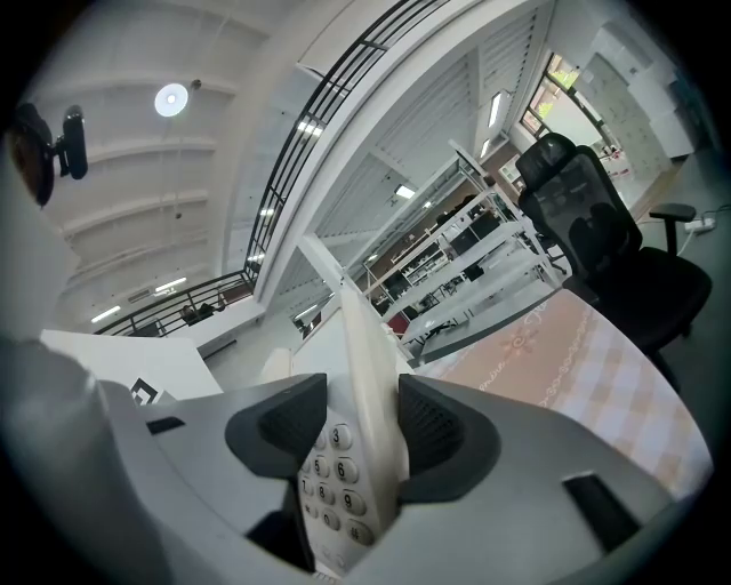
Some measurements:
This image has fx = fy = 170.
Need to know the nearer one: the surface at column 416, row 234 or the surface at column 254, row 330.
The surface at column 254, row 330
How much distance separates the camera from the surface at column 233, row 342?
About 3.67 meters
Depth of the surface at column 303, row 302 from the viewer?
About 5.50 meters
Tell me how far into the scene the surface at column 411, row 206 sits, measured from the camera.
About 1.70 meters
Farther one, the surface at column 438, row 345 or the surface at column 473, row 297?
The surface at column 438, row 345
